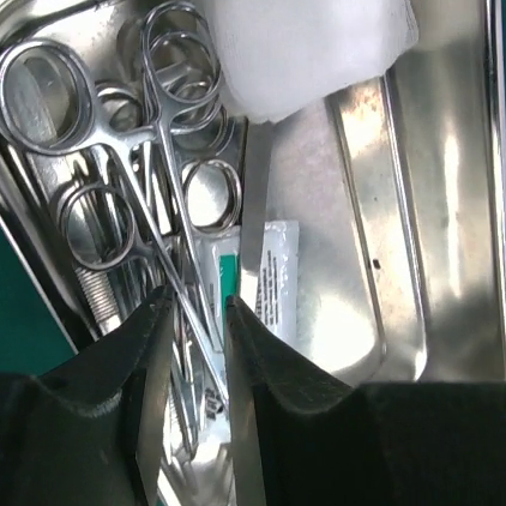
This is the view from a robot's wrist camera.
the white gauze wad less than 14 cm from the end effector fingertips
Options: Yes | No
Yes
